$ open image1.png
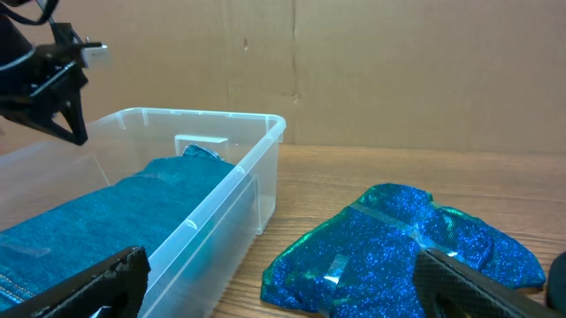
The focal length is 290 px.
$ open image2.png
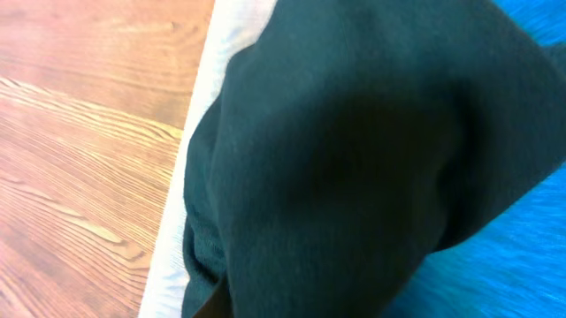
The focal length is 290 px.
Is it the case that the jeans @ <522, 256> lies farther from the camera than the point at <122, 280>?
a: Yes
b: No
b
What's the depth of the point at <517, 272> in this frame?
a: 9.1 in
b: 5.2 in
b
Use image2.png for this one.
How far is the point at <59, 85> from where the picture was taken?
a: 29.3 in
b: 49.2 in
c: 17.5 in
c
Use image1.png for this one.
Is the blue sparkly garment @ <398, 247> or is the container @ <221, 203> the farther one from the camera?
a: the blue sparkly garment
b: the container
a
